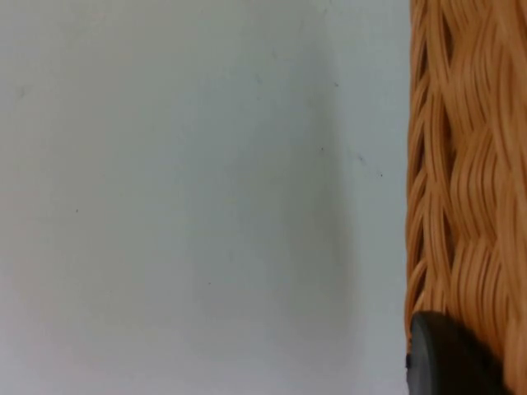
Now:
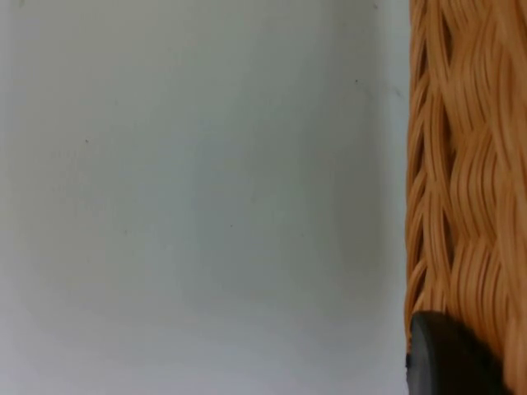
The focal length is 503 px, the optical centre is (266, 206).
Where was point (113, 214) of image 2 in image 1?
[100, 276]
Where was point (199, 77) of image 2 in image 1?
[180, 151]
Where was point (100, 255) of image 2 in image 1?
[87, 314]
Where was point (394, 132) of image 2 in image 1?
[360, 193]
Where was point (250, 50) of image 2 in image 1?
[226, 126]
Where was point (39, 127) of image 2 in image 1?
[34, 200]
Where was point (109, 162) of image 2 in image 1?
[98, 228]
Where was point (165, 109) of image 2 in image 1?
[149, 179]
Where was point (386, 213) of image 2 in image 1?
[356, 268]
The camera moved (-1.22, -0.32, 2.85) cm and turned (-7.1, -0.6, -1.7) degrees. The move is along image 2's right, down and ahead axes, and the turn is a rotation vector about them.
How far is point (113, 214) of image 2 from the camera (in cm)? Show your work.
Match in image 1: (100, 276)
Lens distortion: small
Without the rotation = (100, 276) rotated by (7.1, 0.6, 1.7) degrees = (106, 208)
Parallax in x = 106 - 113 = -7 px, too small to triangulate
Depth by eye ≈ 26.4 cm
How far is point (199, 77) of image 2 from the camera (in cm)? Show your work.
Match in image 1: (180, 151)
Lens distortion: small
Without the rotation = (180, 151) rotated by (7.1, 0.6, 1.7) degrees = (186, 84)
Parallax in x = 186 - 199 = -13 px
Pixels from centre = 186 - 266 = -80 px
Depth = (focal length × move right - pixels from centre × move ahead) / parallax = (503 × (-1.22) - (-80) × 2.85) / (-13) = (-613.66 - (-228)) / (-13) = -385.66 / (-13) = 29.7 cm
